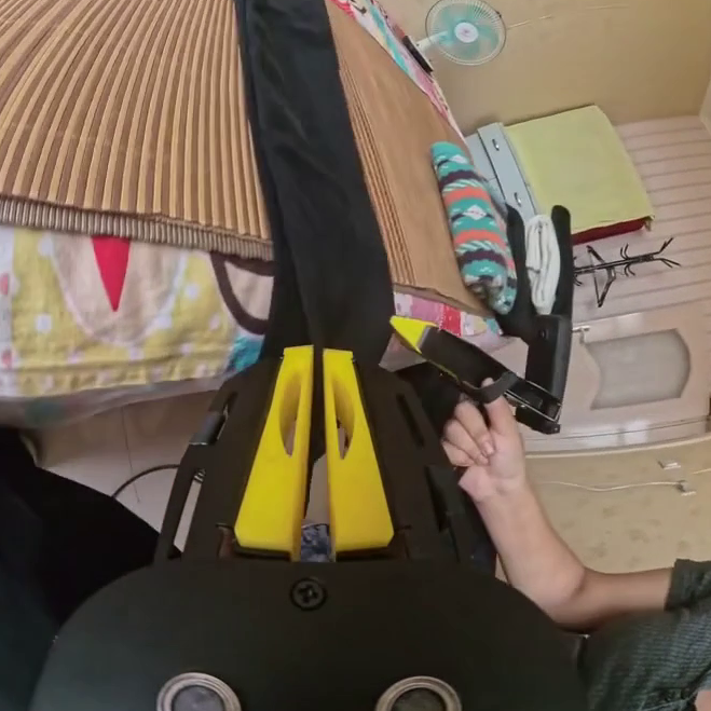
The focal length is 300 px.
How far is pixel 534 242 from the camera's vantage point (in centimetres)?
90.8

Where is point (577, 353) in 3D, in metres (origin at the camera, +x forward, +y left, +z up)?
(2.252, -1.914, 0.020)

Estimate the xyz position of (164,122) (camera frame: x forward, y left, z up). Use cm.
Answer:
(13.6, 11.7, 15.1)

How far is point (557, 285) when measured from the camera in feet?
2.86

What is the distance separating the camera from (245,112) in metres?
0.20

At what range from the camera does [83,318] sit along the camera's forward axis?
0.11 metres

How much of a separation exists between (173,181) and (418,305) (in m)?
0.34

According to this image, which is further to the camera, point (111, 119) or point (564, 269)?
point (564, 269)

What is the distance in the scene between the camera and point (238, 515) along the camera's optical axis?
62mm

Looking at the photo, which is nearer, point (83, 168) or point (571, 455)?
point (83, 168)

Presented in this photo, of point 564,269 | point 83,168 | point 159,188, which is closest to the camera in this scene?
point 83,168

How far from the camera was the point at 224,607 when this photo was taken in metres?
0.04

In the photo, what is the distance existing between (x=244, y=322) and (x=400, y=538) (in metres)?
0.17

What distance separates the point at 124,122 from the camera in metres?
0.11

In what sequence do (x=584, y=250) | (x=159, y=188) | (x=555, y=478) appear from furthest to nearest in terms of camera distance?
(x=584, y=250)
(x=555, y=478)
(x=159, y=188)

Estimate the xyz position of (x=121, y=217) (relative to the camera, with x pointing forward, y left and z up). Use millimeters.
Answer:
(117, 118, 72)

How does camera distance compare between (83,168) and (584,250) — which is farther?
(584,250)

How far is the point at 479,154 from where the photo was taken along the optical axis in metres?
2.04

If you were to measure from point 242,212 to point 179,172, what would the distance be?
4.9 centimetres

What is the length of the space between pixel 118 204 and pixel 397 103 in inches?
30.17

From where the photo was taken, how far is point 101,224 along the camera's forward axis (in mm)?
109

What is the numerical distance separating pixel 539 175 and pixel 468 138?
64.4cm

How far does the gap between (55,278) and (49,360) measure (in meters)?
0.04
